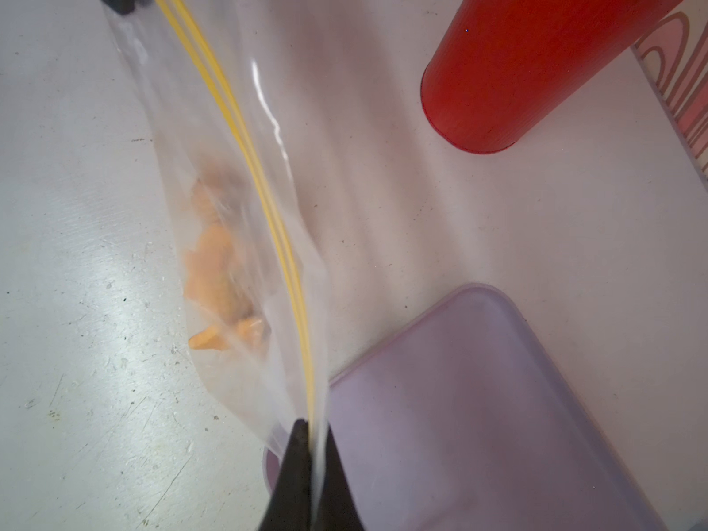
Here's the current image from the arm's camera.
Q: Relative to the point at <198, 282>, how far back does the point at <432, 325> sit?
A: 1.4 inches.
Q: Relative to the point at <192, 380>, how far back does the point at <471, 325> sit?
A: 2.2 inches.
Q: Relative to the point at <43, 208>, how far back does the point at <532, 450> sit?
A: 2.2 inches.
Q: What is the depth value of the point at <77, 174>?
A: Close to 8.3 inches.
Q: Kindly provide the distance between the point at <43, 208> and the point at <192, 380>.
A: Around 6.7 inches.
Q: Could you tell me how far apart the point at <471, 325> and the point at <432, 325> really are?
A: Around 1.4 inches, point to point.
Q: how far is the point at <198, 282> from the point at <77, 174> in real life
A: Roughly 5.0 inches in a straight line.
